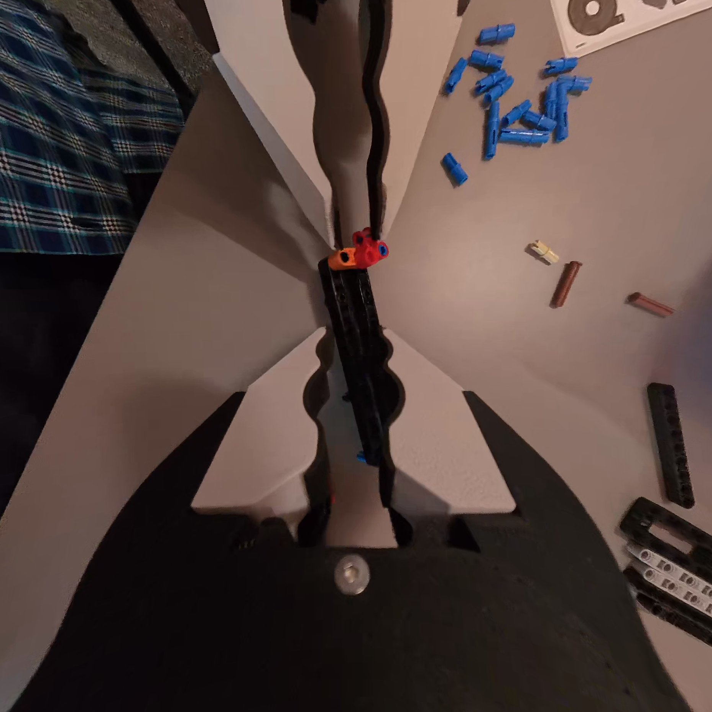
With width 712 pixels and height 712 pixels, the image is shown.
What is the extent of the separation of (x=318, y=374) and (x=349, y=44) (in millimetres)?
165

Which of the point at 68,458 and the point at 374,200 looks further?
the point at 68,458

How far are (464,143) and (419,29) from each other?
0.085m

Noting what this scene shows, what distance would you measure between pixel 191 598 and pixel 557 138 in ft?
0.730

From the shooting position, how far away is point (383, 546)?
0.173 metres

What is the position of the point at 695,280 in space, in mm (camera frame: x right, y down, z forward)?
(183, -41, 168)

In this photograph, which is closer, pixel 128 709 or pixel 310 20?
pixel 128 709

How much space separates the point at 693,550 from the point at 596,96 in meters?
0.255

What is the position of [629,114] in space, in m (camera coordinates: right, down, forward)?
(0.139, -0.123, 0.159)

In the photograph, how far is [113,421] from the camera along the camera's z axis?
0.529ft

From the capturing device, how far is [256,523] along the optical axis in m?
0.063

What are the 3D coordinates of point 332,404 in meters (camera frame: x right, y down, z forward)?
(-0.013, 0.026, 0.166)

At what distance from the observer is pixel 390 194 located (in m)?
0.112

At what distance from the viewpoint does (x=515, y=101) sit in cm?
15.7

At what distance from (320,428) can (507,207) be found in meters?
0.153

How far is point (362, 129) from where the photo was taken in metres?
0.155

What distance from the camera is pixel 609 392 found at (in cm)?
17.1

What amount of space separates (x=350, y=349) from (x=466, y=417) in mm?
73

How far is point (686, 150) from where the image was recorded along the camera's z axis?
16.2 cm

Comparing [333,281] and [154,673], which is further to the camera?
[333,281]

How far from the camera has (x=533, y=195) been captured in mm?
161

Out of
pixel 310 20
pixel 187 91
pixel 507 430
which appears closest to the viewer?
pixel 507 430

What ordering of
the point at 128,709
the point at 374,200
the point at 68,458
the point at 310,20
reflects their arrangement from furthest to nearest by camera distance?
the point at 68,458
the point at 310,20
the point at 374,200
the point at 128,709
